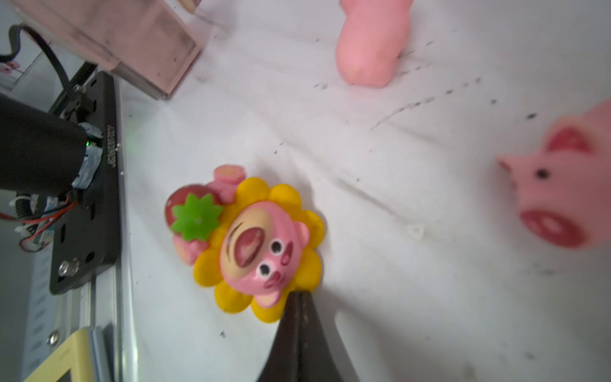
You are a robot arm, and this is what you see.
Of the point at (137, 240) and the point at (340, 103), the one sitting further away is the point at (137, 240).
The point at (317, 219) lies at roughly 4 inches from the camera.
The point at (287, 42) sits 6 inches from the camera.
